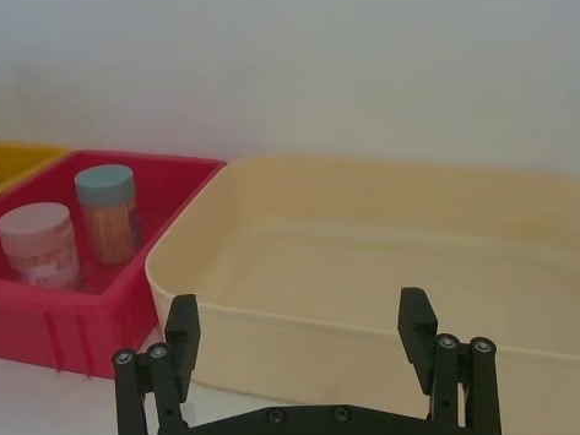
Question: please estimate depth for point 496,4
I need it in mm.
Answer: 412 mm

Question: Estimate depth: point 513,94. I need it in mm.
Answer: 442 mm

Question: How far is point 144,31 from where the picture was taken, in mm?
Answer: 474 mm

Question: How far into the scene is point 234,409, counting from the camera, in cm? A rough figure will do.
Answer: 31 cm

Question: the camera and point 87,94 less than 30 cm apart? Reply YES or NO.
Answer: NO

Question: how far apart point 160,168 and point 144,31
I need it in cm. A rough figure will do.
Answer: 14 cm

